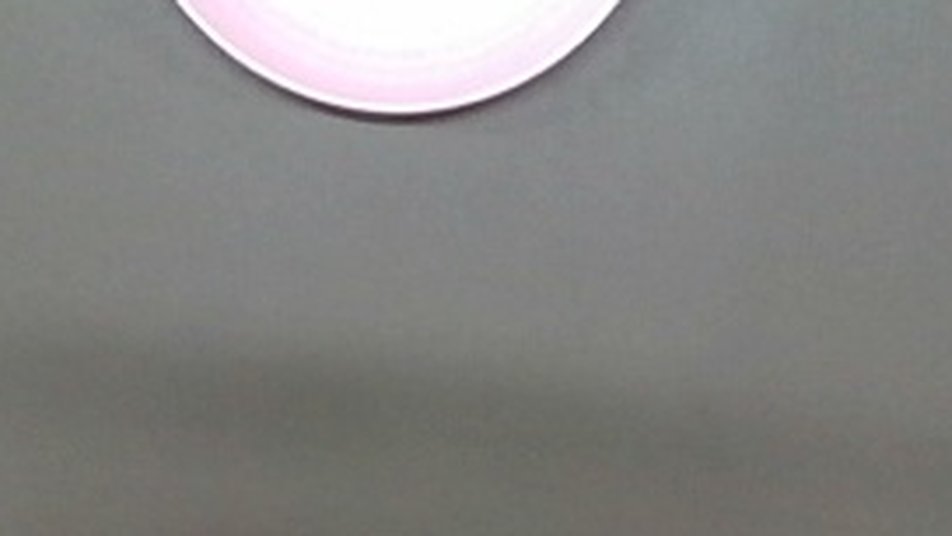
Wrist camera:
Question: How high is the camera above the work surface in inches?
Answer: The camera is at 20.8 inches.

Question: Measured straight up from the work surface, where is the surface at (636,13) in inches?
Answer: It's 0.0 inches up.

